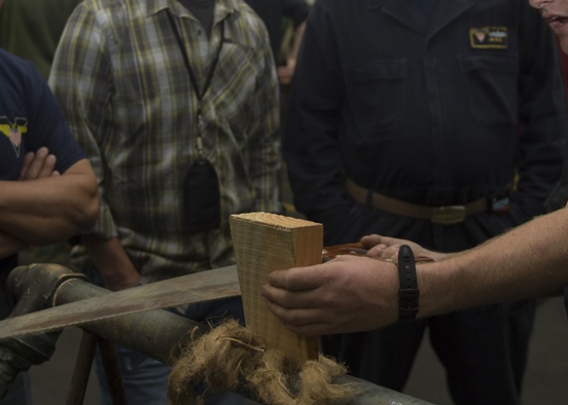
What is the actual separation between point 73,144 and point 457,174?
1.13 m

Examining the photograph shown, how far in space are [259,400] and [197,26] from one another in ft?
5.87

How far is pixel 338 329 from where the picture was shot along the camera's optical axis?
1.37 metres

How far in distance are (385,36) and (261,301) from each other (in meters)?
1.70

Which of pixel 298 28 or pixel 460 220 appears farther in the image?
pixel 298 28

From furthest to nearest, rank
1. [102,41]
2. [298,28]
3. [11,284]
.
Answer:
[298,28] > [102,41] > [11,284]

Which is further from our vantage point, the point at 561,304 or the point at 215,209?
the point at 561,304

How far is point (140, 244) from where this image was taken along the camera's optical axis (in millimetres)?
2975

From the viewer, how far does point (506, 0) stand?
292cm

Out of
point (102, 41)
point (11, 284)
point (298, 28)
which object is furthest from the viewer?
point (298, 28)

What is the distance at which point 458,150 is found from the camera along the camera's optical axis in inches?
113

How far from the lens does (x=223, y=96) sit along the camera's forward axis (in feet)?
9.76

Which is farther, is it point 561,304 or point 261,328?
point 561,304

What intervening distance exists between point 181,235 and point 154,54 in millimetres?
555

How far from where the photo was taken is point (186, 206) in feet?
9.59

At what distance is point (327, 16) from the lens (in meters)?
3.06

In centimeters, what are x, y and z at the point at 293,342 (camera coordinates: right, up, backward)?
(1, -20, -139)

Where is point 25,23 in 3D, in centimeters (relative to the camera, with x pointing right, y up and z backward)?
(-139, 96, -514)

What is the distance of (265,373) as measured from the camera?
1.36m

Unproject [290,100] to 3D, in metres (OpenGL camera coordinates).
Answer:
(0.02, 0.34, -3.18)

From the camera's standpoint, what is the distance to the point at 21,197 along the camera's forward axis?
221 cm

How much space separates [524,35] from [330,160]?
2.37 feet

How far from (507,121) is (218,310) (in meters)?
1.05
